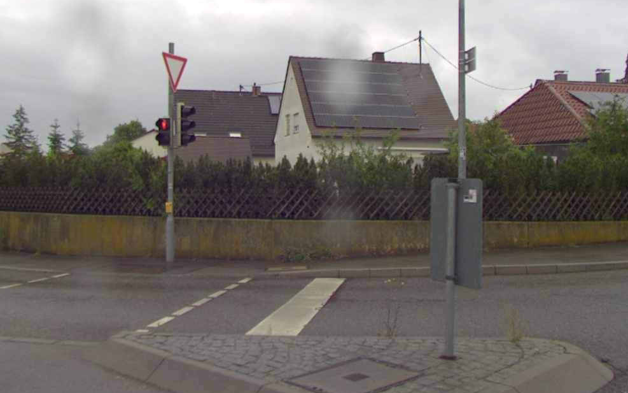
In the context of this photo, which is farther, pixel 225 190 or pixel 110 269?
pixel 225 190

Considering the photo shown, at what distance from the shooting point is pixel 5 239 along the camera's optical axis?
14.9 meters

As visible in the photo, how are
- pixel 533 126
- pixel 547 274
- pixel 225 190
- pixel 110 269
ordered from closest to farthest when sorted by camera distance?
pixel 547 274 → pixel 110 269 → pixel 225 190 → pixel 533 126

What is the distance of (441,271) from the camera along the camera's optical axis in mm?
10619

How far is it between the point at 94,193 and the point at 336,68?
87.0ft

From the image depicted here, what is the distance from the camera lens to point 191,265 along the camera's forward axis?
11.6 m

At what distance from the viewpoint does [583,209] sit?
527 inches

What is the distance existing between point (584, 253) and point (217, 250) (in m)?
7.22

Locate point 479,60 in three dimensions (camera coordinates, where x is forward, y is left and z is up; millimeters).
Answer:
(11962, -2999, 2412)

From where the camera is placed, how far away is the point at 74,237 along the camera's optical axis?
13600mm

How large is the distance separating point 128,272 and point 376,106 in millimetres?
27619

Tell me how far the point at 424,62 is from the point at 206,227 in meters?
30.8

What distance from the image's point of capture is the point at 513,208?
508 inches

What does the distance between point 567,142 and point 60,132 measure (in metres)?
32.9

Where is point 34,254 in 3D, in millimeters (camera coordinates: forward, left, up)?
(13783, 6332, -1285)

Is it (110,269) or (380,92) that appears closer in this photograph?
(110,269)

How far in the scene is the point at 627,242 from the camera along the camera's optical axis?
44.2ft

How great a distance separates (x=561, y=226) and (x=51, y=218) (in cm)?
1078

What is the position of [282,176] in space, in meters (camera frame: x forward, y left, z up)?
(12.70, 0.65, 0.38)

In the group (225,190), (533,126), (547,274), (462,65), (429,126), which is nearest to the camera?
(547,274)

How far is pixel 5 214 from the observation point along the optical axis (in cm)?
1483

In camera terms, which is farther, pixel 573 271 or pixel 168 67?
pixel 168 67

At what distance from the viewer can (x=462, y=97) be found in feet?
40.0
